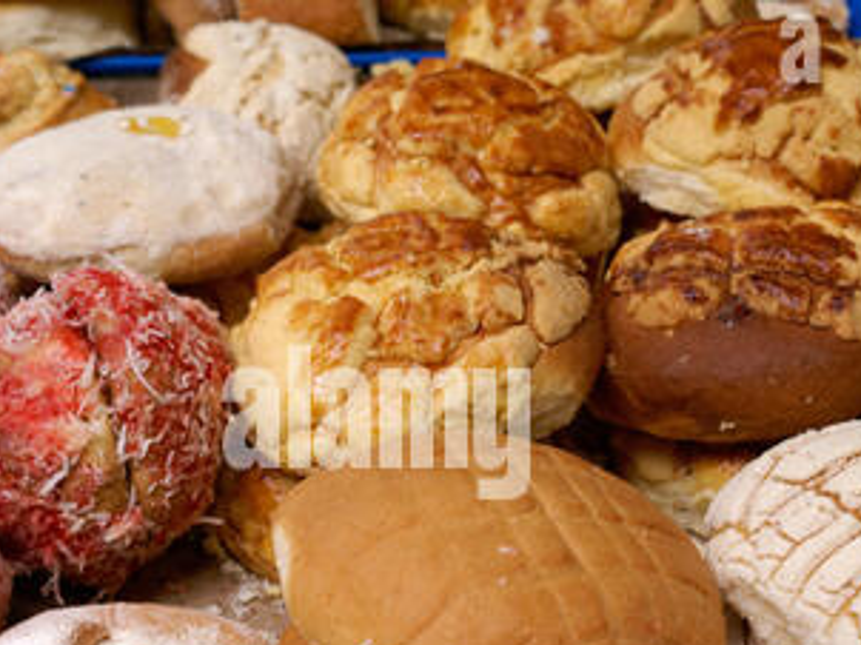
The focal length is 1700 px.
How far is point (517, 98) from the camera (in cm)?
57.1
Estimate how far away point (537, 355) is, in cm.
50.5
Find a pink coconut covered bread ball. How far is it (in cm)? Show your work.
Position in the image: (86, 423)
Opposite edges: (7, 552), (169, 292)
Size in pixels = √((169 − 7)² + (552 − 292)²) = 306 px
Actual size ≈ 9.0 cm
Distance = focal length × actual size / size in pixels = 1700 × 9.0 / 306 = 50.0 cm
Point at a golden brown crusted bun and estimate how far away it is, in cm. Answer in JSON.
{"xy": [503, 606], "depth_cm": 42.0}
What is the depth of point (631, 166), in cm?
58.4
